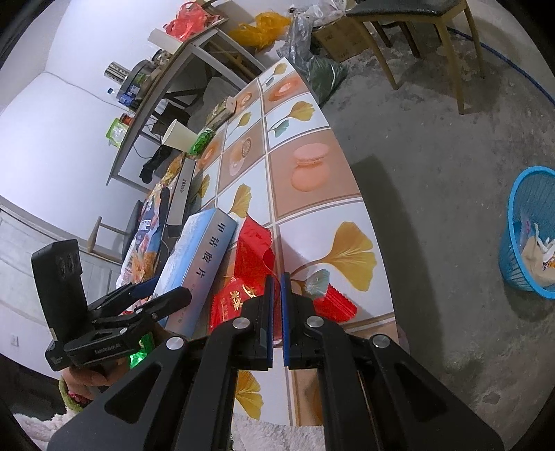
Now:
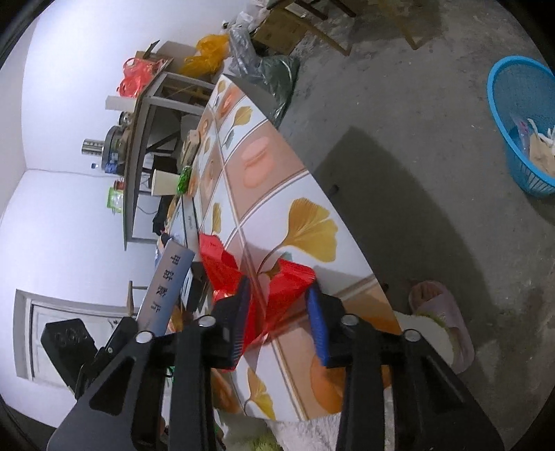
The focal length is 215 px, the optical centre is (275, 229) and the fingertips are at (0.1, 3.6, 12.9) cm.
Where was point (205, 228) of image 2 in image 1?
[219, 204]
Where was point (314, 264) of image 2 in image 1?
[349, 289]
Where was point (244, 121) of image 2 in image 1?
[303, 117]
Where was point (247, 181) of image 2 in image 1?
[295, 181]
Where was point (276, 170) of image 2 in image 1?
[331, 185]
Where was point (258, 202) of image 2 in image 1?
[305, 208]
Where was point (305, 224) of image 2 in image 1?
[349, 249]
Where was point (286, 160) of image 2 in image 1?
[343, 178]
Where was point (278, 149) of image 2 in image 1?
[337, 164]
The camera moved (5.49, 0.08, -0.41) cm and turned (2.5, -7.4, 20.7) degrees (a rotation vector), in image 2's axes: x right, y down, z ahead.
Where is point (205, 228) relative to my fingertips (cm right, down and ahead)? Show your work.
In image 1: (219, 204)
Lens distortion: small
Corrected for the turn = (219, 204) rotated by (-2.5, 7.4, -20.7) degrees = (244, 230)
Shift in x = 244 - 205 = 39 px
Pixels from centre = 244 - 275 = -31 px
Depth = (focal length × move right - pixels from centre × move ahead) / shift = (215 × 5.49 - (-31) × (-0.41)) / 39 = (1180.35 - 12.71) / 39 = 1167.64 / 39 = 29.9 cm
Right of the camera ≈ -10.2 cm
Down from the camera ≈ -0.1 cm
From the fingertips = (right, down, depth) - fingertips = (-10.2, -0.1, 29.9) - (0.1, 3.6, 12.9) = (-10.3, -3.7, 17.0) cm
Between the fingers? no
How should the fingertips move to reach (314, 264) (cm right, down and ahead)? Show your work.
In image 1: (349, 289)
Lens distortion: small
Corrected for the turn = (349, 289) rotated by (-2.5, 7.4, -20.7) degrees = (402, 265)
Shift in x = 402 - 314 = 88 px
Pixels from centre = 402 - 275 = 127 px
Depth = (focal length × move right - pixels from centre × move ahead) / shift = (215 × 5.49 - 127 × (-0.41)) / 88 = (1180.35 - (-52.07)) / 88 = 1232.42 / 88 = 14.0 cm
Right of the camera = (x - centre x) × depth / focal length = (314 - 275) × 14.0 / 215 = 2.5 cm
Down from the camera = (y - centre y) × depth / focal length = (264 - 229) × 14.0 / 215 = 2.3 cm
From the fingertips = (right, down, depth) - fingertips = (2.5, 2.3, 14.0) - (0.1, 3.6, 12.9) = (2.4, -1.3, 1.1) cm
Between the fingers? maybe
